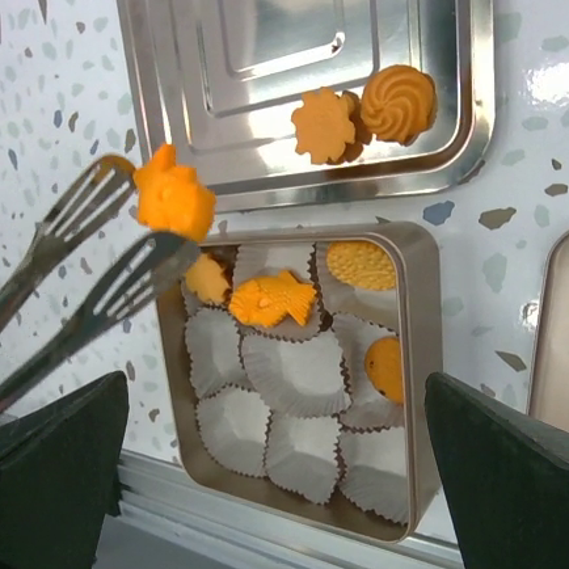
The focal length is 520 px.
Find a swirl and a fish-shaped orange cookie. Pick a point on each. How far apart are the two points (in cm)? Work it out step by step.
Swirl: pixel (399, 97), depth ~ 27.8 cm
Fish-shaped orange cookie: pixel (265, 300), depth ~ 34.8 cm
Offset in the image plane ~ 13.1 cm
Depth offset = 34.8 - 27.8 = 7.0 cm
Distance = sqrt(offset in the image plane**2 + depth offset**2) = sqrt(13.1**2 + 7.0**2) = 14.9 cm
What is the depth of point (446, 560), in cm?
35.1
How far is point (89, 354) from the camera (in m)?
0.528
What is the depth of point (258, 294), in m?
0.349
